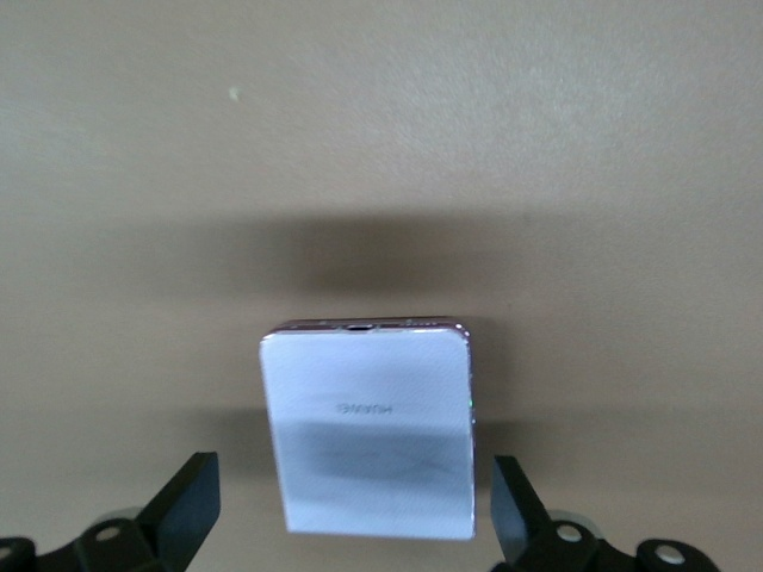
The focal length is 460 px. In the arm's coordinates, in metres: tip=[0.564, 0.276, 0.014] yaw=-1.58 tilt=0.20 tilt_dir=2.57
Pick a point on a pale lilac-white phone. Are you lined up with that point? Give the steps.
Pale lilac-white phone: pixel (367, 429)
Going straight down, the gripper lands at: (359, 453)
Offset right in the image ≈ 0.004 m
Offset up in the image ≈ 0.010 m
Image right, in the arm's axes = (cos(yaw), sin(yaw)) = (cos(-1.58), sin(-1.58)) = (-0.009, -1.000)
Image up, in the arm's axes = (-sin(yaw), cos(yaw)) = (1.000, -0.009)
Move = offset right * image right + offset up * image up = 0.004 * (-0.009, -1.000) + 0.010 * (1.000, -0.009) = (0.010, -0.004) m
New position = tip + move = (0.564, 0.276) + (0.010, -0.004) = (0.574, 0.272) m
Distance to move = sqrt(0.010^2 + (-0.004)^2) = 0.011 m
Lined up (within 0.02 m)? 0.011 < 0.02, so yes
